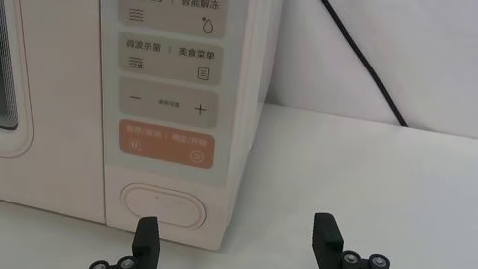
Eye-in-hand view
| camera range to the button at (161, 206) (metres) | 0.247 |
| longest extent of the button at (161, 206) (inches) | 2.2 |
